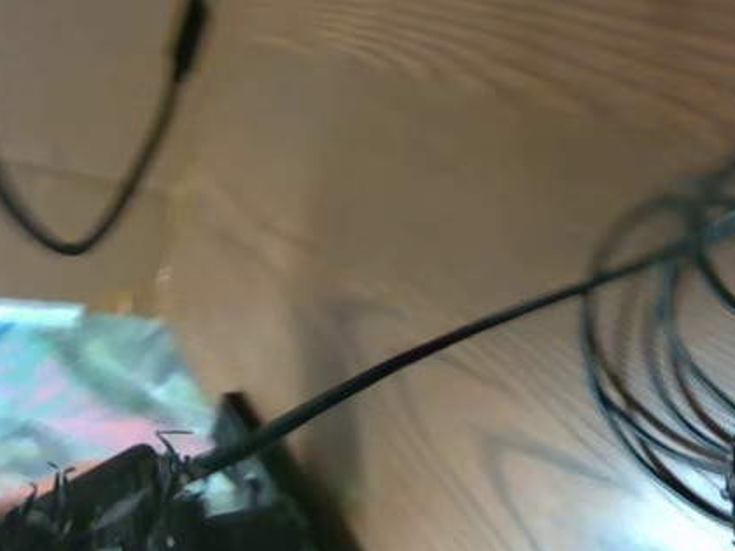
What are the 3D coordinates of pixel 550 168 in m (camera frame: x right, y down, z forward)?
(0.116, -0.067, 0.348)

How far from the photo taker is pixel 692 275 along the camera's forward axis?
268 mm

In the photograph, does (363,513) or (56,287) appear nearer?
(363,513)

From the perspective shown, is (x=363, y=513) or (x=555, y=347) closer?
(x=555, y=347)

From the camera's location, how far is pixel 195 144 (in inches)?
35.54

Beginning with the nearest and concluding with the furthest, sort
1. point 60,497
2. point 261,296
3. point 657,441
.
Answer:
1. point 60,497
2. point 657,441
3. point 261,296

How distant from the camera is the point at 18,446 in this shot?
3.154 feet

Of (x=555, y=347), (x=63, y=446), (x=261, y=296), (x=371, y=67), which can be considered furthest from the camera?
(x=63, y=446)

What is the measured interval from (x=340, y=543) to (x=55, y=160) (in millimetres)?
650

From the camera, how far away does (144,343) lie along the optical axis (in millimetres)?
996

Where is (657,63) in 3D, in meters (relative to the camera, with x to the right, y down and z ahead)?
(0.159, -0.117, 0.296)

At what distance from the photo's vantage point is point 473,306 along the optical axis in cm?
38.9

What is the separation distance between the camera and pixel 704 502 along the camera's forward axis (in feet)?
0.825

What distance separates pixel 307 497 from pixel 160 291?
1.766 feet

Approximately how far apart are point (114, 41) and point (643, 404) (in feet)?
2.627

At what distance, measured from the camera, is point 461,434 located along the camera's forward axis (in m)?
0.385

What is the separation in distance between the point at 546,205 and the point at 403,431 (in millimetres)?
205

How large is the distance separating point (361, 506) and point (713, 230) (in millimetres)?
343

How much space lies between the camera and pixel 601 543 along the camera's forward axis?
0.958ft

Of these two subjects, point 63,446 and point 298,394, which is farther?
point 63,446

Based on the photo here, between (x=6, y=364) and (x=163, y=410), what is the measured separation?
0.259 m

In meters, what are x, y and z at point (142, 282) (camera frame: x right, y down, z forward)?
(-0.354, 0.012, 0.952)

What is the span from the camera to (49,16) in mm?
756
